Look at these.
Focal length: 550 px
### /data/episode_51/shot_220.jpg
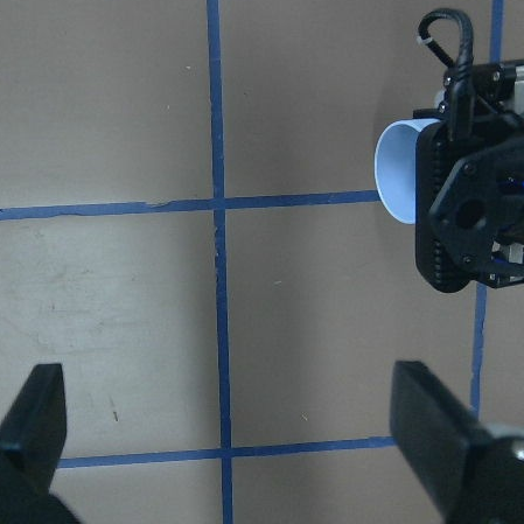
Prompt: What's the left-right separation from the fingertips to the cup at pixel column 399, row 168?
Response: I'd say 0.156 m right.

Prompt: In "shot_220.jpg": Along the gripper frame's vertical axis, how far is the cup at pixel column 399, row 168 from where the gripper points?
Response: The cup at pixel column 399, row 168 is 0.038 m up.

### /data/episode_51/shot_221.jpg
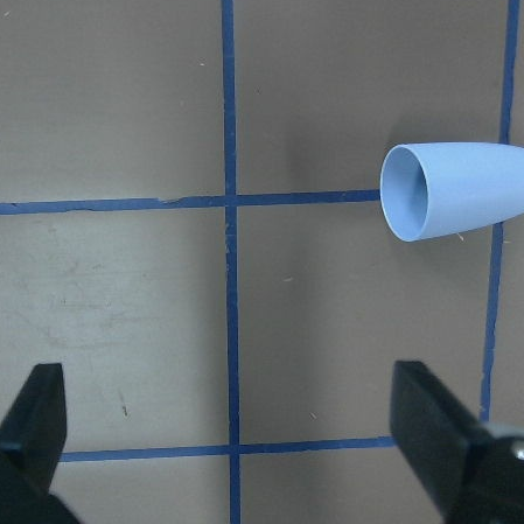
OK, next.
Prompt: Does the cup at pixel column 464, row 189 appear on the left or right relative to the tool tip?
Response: From what I can see, right.

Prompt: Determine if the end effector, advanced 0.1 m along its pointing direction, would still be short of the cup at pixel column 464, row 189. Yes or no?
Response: yes

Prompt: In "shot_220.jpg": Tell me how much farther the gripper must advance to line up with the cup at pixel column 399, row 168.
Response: 0.308 m more.

